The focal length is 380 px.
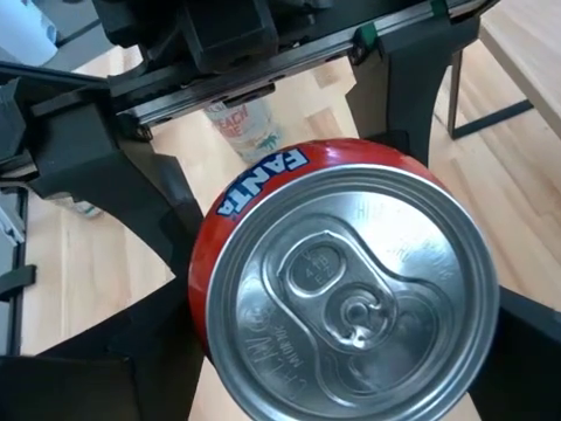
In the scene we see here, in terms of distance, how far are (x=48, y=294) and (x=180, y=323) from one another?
0.46 metres

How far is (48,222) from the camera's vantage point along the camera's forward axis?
50.7cm

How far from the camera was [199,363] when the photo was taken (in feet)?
0.30

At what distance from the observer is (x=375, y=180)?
73mm

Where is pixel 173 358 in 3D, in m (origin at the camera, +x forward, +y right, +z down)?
(0.077, -0.021, 0.030)

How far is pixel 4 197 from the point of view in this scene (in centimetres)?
50.9

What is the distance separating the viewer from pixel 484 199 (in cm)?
32.5

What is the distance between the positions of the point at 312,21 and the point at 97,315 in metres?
0.40

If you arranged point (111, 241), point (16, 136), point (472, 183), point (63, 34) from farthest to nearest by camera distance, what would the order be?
point (63, 34), point (111, 241), point (472, 183), point (16, 136)

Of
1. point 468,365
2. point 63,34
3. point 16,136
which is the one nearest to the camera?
point 468,365

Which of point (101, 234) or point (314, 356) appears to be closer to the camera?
point (314, 356)

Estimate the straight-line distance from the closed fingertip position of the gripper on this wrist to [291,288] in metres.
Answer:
0.04

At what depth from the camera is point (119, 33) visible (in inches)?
3.84

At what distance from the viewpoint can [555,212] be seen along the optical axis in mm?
301

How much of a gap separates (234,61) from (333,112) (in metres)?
0.33

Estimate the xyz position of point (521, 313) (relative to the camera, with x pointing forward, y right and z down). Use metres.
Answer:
(0.071, 0.047, 0.020)

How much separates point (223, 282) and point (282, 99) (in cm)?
40.8

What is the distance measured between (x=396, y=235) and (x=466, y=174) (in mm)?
307

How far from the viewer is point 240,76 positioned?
12.1cm

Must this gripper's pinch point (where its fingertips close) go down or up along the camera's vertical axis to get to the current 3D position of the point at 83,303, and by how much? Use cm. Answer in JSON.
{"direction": "down", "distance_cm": 8.5}

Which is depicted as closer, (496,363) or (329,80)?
(496,363)

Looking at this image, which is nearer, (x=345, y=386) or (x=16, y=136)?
(x=345, y=386)

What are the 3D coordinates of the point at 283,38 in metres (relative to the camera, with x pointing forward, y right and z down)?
(0.113, 0.001, -0.051)

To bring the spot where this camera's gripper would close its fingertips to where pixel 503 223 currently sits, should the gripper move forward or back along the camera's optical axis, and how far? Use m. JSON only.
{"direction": "forward", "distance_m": 0.203}

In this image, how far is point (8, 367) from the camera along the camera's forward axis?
3.9cm

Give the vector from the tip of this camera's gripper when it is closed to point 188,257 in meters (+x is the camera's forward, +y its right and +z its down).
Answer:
(0.016, -0.044, -0.004)

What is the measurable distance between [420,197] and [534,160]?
0.32 metres
